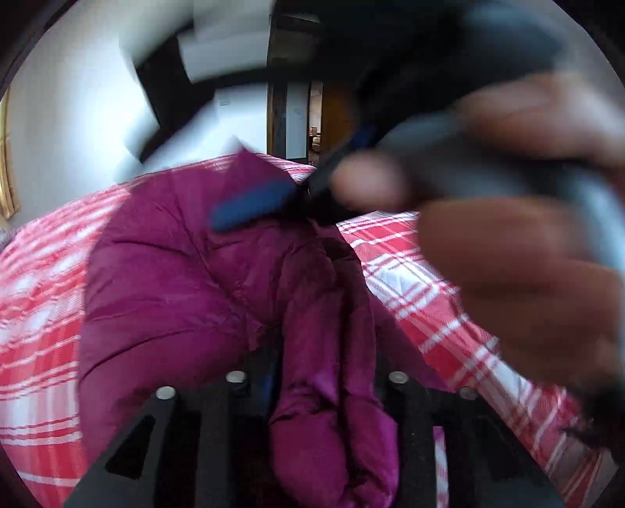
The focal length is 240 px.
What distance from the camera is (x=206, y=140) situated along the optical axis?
6.297ft

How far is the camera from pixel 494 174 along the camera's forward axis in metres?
0.035

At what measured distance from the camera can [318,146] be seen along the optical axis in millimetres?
2750

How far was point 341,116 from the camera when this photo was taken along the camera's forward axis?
84.16 inches

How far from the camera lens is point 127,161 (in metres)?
1.404

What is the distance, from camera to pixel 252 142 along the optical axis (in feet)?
7.256

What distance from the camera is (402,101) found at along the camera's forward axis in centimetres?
4.3

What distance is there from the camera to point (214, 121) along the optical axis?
6.123ft

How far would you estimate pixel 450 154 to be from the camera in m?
0.040
